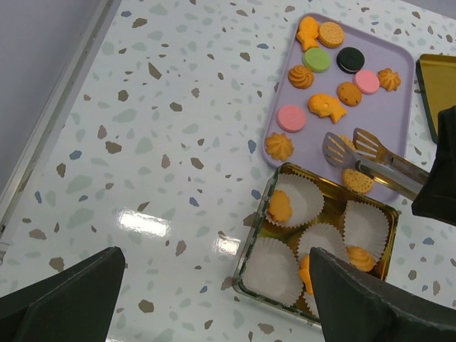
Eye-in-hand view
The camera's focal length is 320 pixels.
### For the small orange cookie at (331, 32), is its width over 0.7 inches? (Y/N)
Y

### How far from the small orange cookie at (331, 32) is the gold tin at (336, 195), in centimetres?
The distance is about 30 centimetres.

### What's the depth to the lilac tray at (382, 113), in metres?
0.52 metres from the camera.

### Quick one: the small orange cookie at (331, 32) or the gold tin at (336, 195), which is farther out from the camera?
Looks like the small orange cookie.

